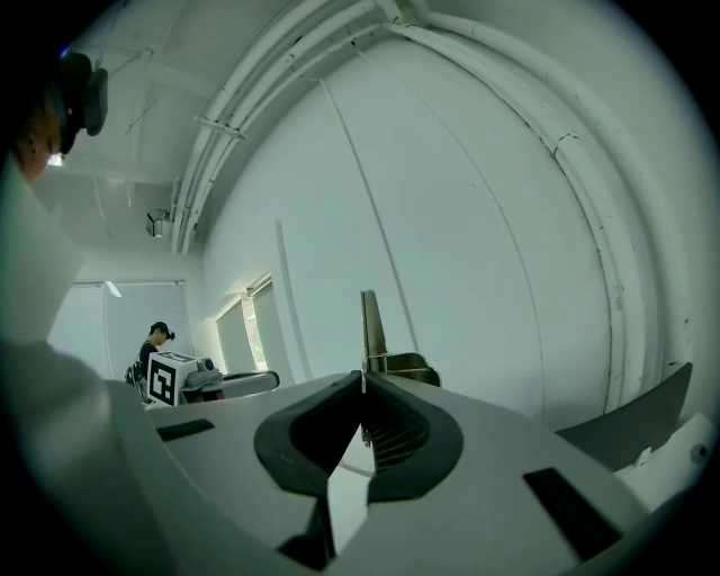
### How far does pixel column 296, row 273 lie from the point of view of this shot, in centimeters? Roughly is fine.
Roughly 70 cm

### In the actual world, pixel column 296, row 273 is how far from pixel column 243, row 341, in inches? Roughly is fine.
Roughly 53 in

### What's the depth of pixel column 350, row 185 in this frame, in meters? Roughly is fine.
Roughly 0.56 m

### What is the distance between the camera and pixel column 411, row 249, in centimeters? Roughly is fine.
Roughly 45 cm

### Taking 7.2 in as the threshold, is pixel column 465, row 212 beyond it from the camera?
Yes

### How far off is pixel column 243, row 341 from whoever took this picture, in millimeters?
Roughly 1470 mm

